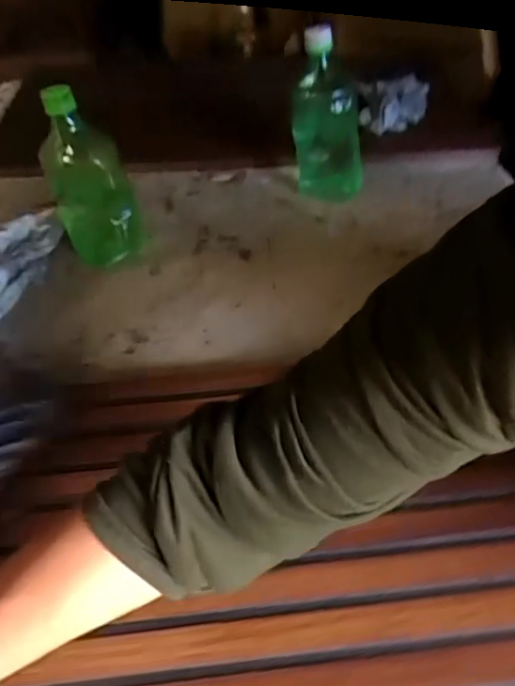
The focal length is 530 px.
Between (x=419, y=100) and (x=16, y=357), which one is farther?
(x=419, y=100)

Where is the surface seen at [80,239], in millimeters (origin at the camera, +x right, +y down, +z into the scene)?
(-213, -125, 633)

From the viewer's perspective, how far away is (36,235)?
2.034ft

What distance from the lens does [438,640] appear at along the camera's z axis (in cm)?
35.6

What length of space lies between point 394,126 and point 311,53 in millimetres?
230

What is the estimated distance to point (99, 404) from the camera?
0.48 metres

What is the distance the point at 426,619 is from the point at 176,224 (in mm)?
499

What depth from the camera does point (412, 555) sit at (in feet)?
1.28

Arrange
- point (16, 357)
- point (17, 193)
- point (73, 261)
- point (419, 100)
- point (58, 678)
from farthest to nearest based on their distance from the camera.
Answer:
point (419, 100), point (17, 193), point (73, 261), point (16, 357), point (58, 678)

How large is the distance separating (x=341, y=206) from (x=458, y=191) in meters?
0.16

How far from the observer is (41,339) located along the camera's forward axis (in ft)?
1.82

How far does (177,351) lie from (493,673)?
373 millimetres

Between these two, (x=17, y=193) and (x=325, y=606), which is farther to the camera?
(x=17, y=193)

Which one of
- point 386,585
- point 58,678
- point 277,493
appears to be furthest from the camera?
point 386,585

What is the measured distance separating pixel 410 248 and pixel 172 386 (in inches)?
14.80

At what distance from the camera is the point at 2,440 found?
43.0 centimetres

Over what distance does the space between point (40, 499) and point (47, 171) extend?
351mm

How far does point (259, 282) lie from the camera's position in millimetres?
618

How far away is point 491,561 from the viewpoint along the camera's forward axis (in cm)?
39.0

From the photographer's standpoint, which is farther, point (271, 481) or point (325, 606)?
point (325, 606)

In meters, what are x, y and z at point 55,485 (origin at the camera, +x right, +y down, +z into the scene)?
(-0.164, 0.116, 0.429)

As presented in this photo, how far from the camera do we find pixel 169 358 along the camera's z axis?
0.54m

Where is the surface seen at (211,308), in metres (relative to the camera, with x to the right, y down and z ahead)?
(-0.050, -0.038, 0.583)
